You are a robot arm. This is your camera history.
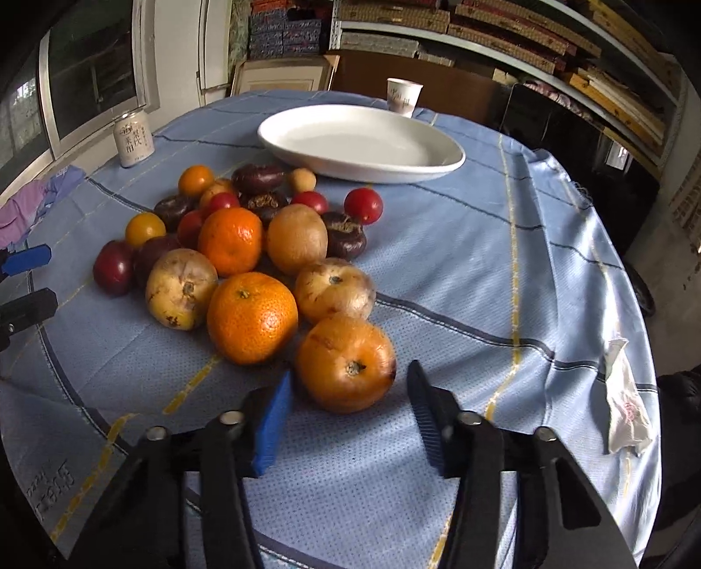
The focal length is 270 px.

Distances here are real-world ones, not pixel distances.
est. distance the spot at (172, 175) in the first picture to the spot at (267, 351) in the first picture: 29.7 cm
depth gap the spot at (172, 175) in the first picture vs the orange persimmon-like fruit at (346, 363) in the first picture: 15.5 cm
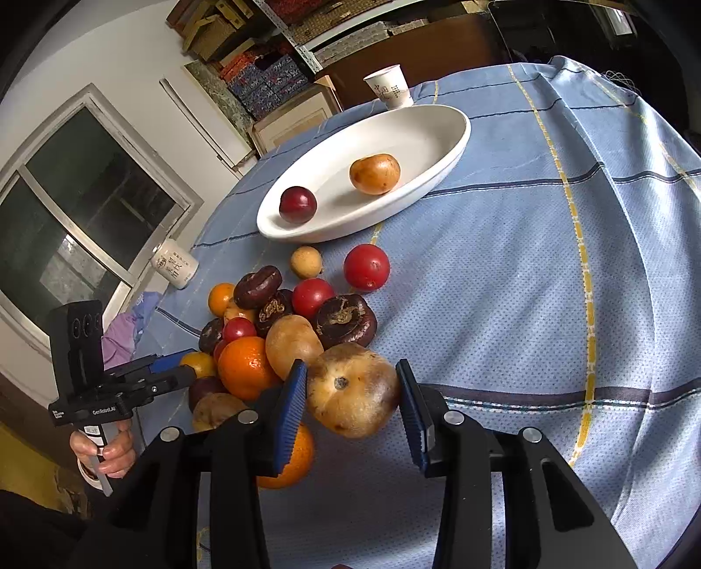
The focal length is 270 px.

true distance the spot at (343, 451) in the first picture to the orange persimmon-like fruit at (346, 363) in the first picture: 4.1 cm
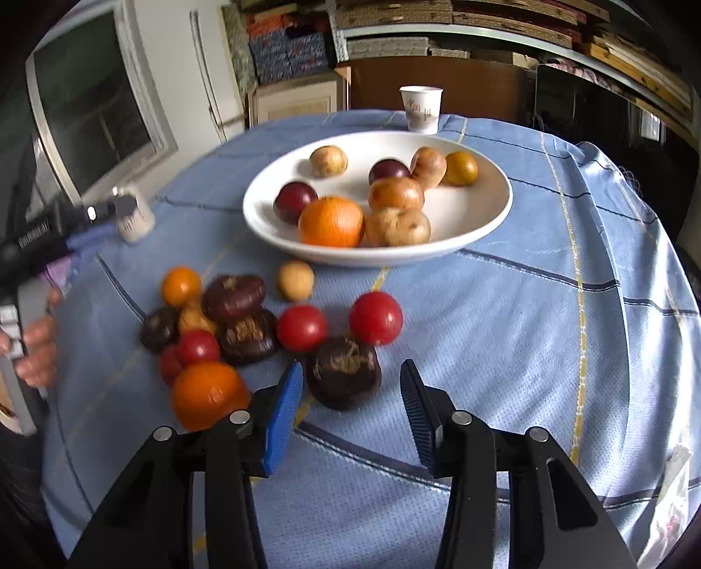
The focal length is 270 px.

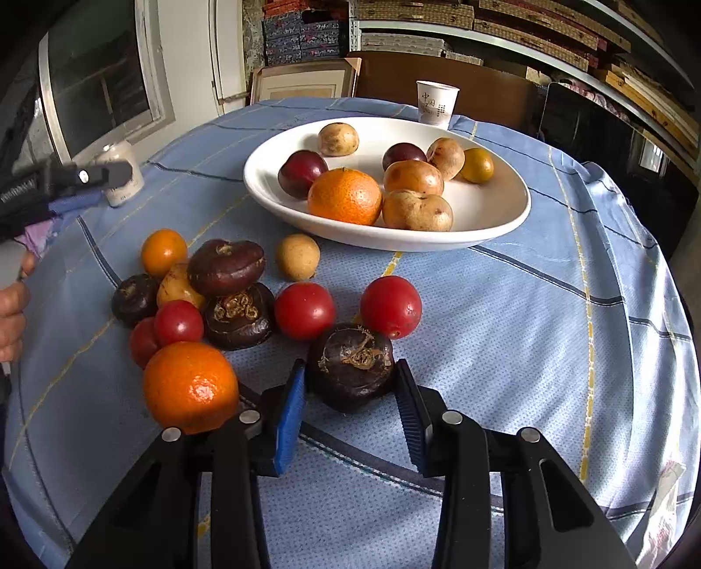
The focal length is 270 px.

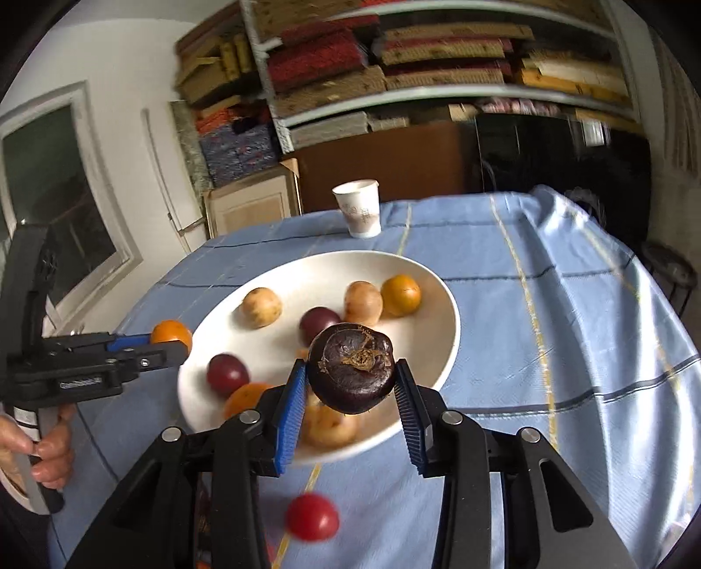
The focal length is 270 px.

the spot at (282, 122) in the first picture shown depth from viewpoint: 31.0 cm
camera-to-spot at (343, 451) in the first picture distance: 10.4 cm
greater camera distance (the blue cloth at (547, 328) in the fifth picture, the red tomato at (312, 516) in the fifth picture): the blue cloth
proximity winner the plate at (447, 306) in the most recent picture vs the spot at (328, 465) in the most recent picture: the spot at (328, 465) in the most recent picture
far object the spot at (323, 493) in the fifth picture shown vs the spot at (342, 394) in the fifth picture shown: the spot at (323, 493) in the fifth picture shown
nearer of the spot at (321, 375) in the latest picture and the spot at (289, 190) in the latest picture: the spot at (321, 375) in the latest picture
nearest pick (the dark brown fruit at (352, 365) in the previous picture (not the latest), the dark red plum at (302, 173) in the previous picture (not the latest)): the dark brown fruit
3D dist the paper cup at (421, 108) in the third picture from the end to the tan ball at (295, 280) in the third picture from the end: 38.7 cm
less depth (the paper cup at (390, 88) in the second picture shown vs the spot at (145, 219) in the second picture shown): the paper cup at (390, 88) in the second picture shown
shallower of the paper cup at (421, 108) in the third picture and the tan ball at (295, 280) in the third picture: the tan ball
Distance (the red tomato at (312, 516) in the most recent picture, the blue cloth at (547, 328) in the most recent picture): 23.7 cm
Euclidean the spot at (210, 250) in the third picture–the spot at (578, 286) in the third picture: 34.9 cm
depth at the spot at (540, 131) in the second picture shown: 19.0 cm
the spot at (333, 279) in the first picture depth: 14.4 cm
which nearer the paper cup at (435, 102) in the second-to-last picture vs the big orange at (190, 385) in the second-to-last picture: the big orange
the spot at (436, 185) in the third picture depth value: 24.4 cm
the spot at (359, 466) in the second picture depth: 12.0 cm
